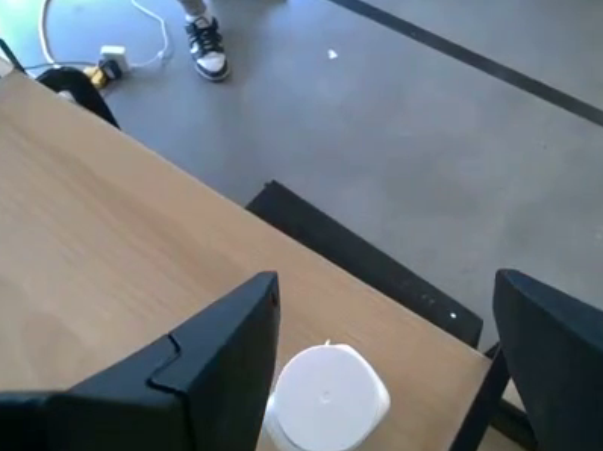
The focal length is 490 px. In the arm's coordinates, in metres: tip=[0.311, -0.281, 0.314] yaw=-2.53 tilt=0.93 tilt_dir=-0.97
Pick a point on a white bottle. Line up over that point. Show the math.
White bottle: at (329, 401)
Where the gripper would land: (373, 385)
Gap right in the image ≈ -0.016 m
Gap up in the image ≈ -0.006 m
Image right, in the arm's axes = (cos(yaw), sin(yaw)) = (cos(-2.53), sin(-2.53)) = (-0.819, -0.574)
Image up, in the arm's axes = (-sin(yaw), cos(yaw)) = (0.574, -0.819)
Move = gap right × image right + gap up × image up = -0.016 × (-0.819, -0.574) + (-0.006) × (0.574, -0.819) = (0.010, 0.014) m
Target = tip + move = (0.311, -0.281) + (0.010, 0.014) = (0.321, -0.267) m
Distance to move = √(0.010² + 0.014²) = 0.017 m
Lined up before the move (within 0.02 m)? 0.017 < 0.02, so yes
